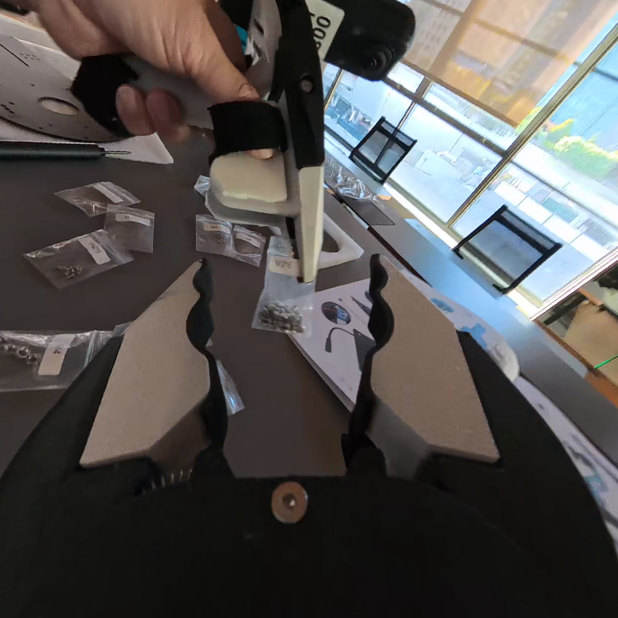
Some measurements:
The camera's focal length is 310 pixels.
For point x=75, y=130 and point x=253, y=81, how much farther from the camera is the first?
about 0.163 m

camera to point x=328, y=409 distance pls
about 0.253 m

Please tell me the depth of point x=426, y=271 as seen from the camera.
about 0.534 m

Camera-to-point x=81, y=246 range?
about 0.240 m

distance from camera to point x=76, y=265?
about 0.228 m

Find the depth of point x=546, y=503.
about 0.058 m

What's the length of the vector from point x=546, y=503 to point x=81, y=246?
about 0.302 m

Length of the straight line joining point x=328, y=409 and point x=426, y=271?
about 0.365 m

